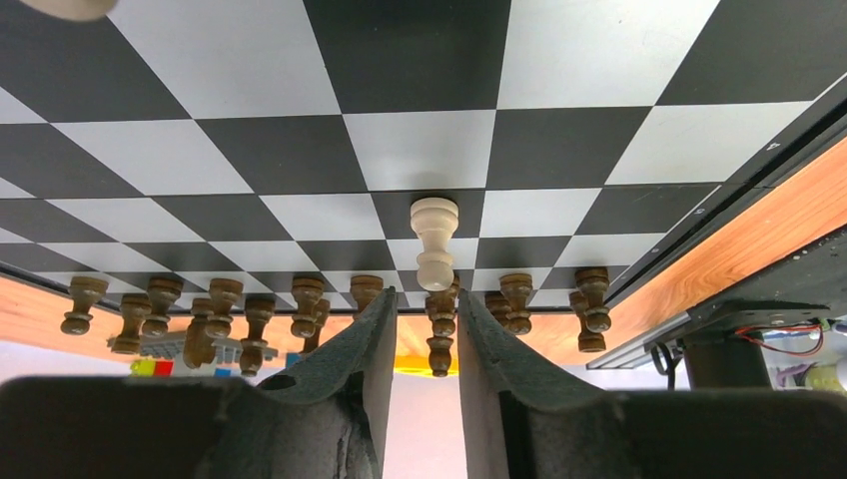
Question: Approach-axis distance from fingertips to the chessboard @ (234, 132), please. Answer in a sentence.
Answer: The axial distance from the jaws to the chessboard @ (234, 132) is 7 mm.

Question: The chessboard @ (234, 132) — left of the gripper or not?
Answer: yes

